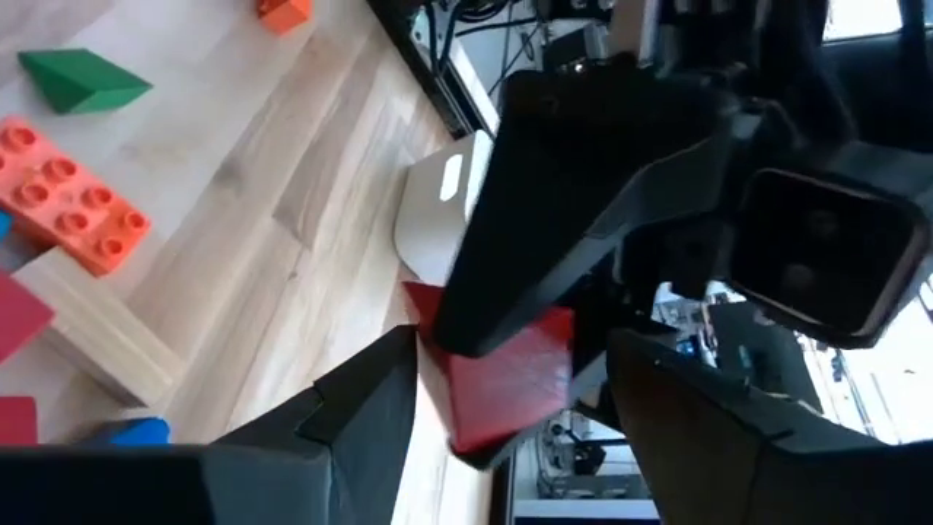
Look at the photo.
The gripper is lined up with the green block once it moves 181 mm left and 58 mm up.
Measured along the approach axis, the fingertips are short of the green block by 124 mm.
